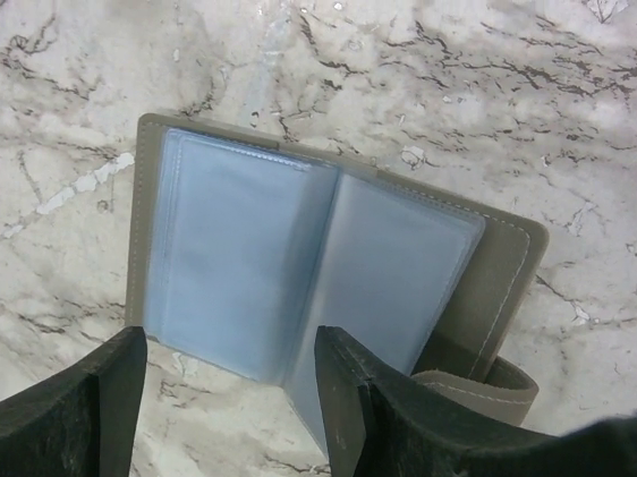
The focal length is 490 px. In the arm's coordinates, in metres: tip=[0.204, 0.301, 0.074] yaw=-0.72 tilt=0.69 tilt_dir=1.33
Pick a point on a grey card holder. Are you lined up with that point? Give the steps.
Grey card holder: pixel (291, 240)
Going straight down, the gripper lands at: (274, 294)
Offset right in the image: about 0.006 m
Offset up in the image: about 0.022 m
Image right, in the arm's axes = (cos(yaw), sin(yaw)) = (cos(-0.72), sin(-0.72)) = (0.752, -0.659)
Image up, in the arm's axes = (-sin(yaw), cos(yaw)) = (0.659, 0.752)
Move = offset right * image right + offset up * image up = 0.006 * (0.752, -0.659) + 0.022 * (0.659, 0.752) = (0.019, 0.013) m
Goal = tip + move = (0.204, 0.301) + (0.019, 0.013) = (0.223, 0.314) m
Length of the move = sqrt(0.019^2 + 0.013^2) = 0.023 m
Lined up (within 0.02 m)? 0.023 >= 0.02, so no
